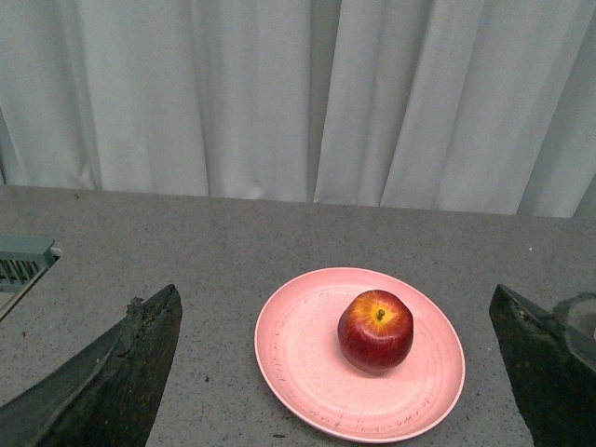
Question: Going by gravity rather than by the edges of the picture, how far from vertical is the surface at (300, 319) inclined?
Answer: approximately 81 degrees

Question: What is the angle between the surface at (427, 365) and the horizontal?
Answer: approximately 12 degrees

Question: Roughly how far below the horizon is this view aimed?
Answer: approximately 33 degrees

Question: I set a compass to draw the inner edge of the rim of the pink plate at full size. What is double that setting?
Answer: approximately 215 millimeters

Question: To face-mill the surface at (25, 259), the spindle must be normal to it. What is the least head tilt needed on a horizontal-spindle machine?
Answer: approximately 1 degree

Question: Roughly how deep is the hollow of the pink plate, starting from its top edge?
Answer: approximately 23 millimeters

